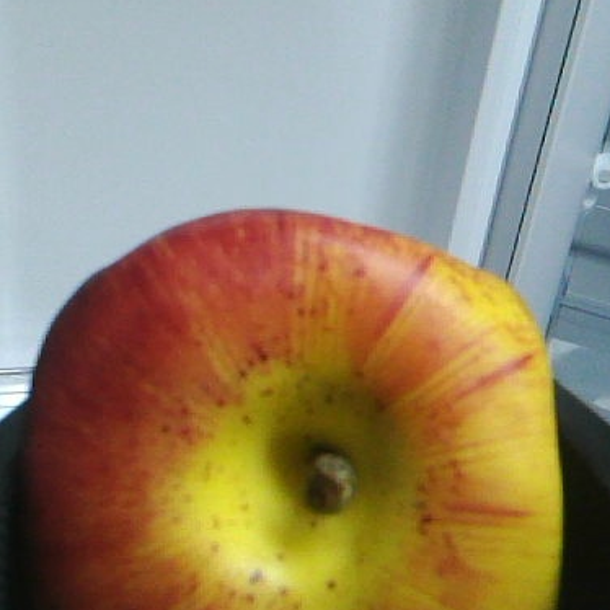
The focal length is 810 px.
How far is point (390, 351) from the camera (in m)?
0.09
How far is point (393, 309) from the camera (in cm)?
8.9
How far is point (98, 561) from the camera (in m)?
0.07
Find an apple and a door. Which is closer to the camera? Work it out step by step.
Apple: at (297, 436), depth: about 8.9 cm
Door: at (183, 61), depth: about 41.9 cm
Comparison: 8.9 < 41.9
Answer: apple
